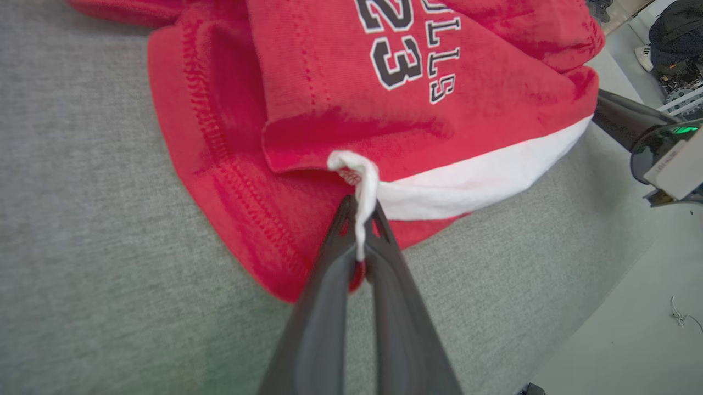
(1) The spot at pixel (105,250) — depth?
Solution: 3.0 inches
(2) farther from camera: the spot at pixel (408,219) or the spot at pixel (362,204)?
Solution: the spot at pixel (408,219)
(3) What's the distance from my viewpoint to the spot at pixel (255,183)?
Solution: 3.8 inches
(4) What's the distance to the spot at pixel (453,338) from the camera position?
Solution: 4.7 inches
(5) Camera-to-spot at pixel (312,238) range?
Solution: 4.0 inches
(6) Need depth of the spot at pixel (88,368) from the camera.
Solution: 2.7 inches
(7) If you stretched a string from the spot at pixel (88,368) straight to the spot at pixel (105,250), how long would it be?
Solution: 1.3 inches
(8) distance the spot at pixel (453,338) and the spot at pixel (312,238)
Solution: 3.2 inches
